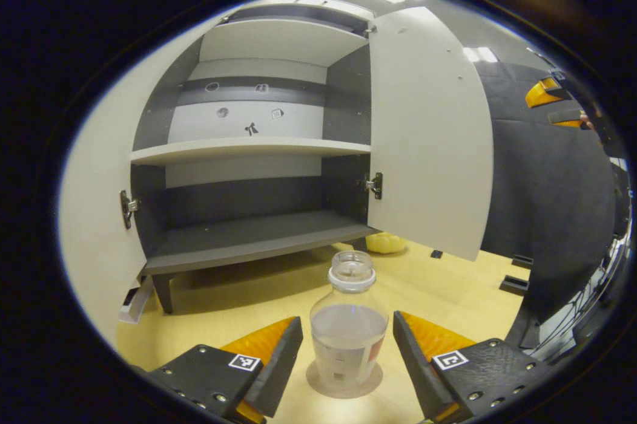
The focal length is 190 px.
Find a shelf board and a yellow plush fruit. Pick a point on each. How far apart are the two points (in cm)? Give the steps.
Shelf board: pixel (202, 149), depth ≈ 22.3 cm
Yellow plush fruit: pixel (382, 242), depth ≈ 55.9 cm
Gap in the image plane ≈ 39.1 cm
Depth gap = 55.9 - 22.3 = 33.6 cm
Total distance = √(gap in the image plane² + depth gap²) = √(39.1² + 33.6²) = 51.6 cm
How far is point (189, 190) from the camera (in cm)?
42.0
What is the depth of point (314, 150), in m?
0.40
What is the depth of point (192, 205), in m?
0.44
